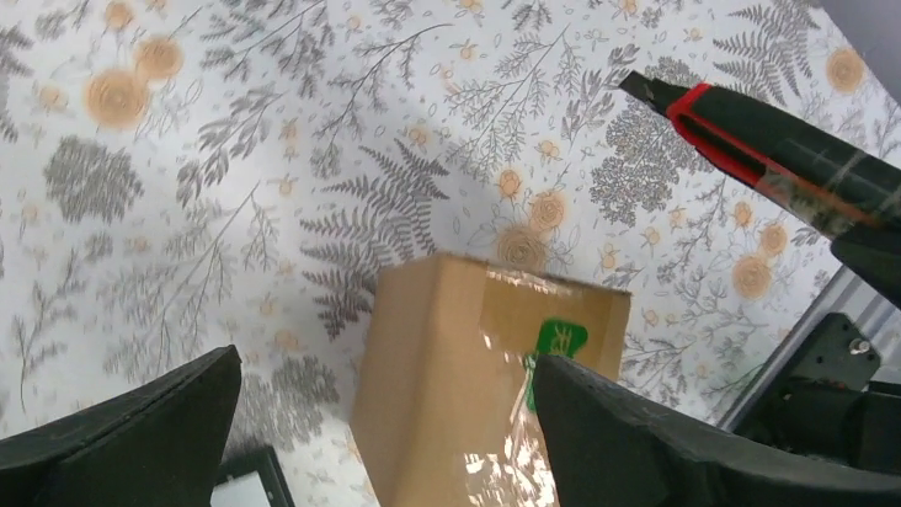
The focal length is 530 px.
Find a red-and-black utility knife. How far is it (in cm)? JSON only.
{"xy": [838, 187], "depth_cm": 16.8}
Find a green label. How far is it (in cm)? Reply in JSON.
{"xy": [563, 337], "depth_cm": 23.2}
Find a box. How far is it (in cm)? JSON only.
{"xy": [469, 314], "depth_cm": 22.4}
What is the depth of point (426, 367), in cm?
22.1
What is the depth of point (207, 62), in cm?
37.4
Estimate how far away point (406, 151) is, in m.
0.403
